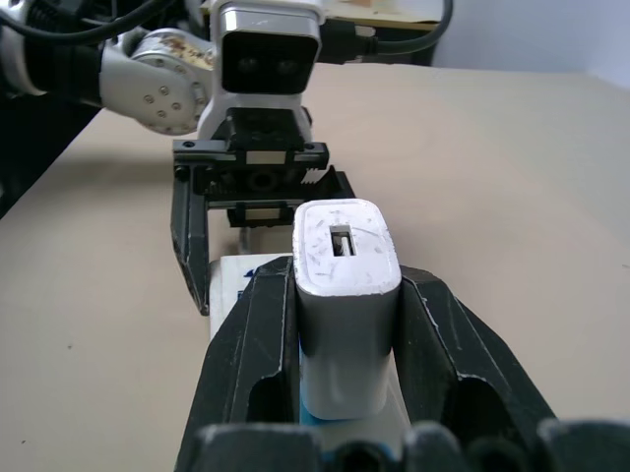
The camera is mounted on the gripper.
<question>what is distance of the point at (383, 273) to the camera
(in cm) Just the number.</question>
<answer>8.0</answer>
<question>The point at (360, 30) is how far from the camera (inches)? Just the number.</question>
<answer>6.9</answer>
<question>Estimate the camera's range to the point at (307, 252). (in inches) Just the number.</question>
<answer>3.3</answer>
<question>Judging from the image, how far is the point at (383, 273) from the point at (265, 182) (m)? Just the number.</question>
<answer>0.128</answer>
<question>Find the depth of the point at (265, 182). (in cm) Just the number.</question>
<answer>19.7</answer>
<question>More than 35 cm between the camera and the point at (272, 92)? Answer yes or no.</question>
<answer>No.</answer>
